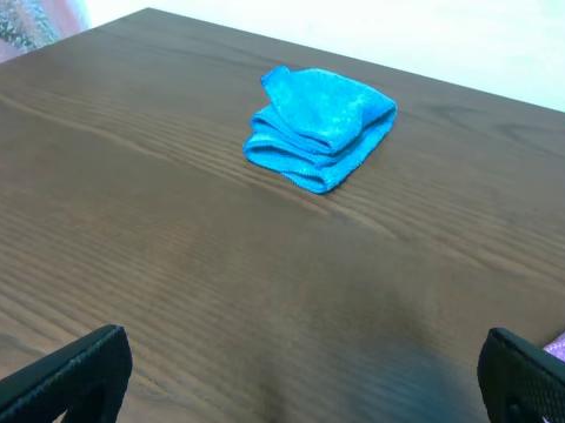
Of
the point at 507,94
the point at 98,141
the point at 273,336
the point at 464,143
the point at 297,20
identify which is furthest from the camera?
the point at 297,20

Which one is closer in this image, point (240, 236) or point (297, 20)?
point (240, 236)

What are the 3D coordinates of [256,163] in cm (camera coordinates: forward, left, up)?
(38.0, 2.6, 4.7)

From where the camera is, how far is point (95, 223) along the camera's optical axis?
311mm

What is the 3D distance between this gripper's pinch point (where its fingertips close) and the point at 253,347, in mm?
158

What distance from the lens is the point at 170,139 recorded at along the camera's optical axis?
1.318 ft

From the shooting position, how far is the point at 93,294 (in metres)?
0.265

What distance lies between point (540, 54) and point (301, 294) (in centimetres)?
47.3

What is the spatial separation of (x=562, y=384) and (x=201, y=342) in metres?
0.212

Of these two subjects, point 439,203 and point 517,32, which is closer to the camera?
point 439,203

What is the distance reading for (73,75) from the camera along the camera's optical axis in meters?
0.492

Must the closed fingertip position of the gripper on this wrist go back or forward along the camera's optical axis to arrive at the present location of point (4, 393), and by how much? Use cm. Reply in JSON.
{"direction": "back", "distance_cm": 3.2}

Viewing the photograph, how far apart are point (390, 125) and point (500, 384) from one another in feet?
1.231

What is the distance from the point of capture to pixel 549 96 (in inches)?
20.13

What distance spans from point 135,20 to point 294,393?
65.4cm

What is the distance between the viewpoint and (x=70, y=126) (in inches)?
16.08

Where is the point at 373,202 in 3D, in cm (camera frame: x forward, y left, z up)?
(35.0, -8.4, 0.8)

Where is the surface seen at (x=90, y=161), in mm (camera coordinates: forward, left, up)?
(368, 181, 47)

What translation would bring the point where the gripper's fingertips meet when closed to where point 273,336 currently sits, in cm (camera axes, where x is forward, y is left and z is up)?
(15.3, 0.9, -4.7)

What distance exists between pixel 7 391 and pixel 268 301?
0.210 metres

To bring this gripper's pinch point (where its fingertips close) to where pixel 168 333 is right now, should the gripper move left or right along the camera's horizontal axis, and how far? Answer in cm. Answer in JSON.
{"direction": "left", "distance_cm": 7.6}

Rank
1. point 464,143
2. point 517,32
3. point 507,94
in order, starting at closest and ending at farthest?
point 464,143, point 517,32, point 507,94

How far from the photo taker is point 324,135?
0.358 meters

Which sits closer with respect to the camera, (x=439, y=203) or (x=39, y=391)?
(x=39, y=391)

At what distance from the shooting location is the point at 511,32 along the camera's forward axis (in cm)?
48.5

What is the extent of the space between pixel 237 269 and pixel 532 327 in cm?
21.7

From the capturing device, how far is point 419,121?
18.19 inches
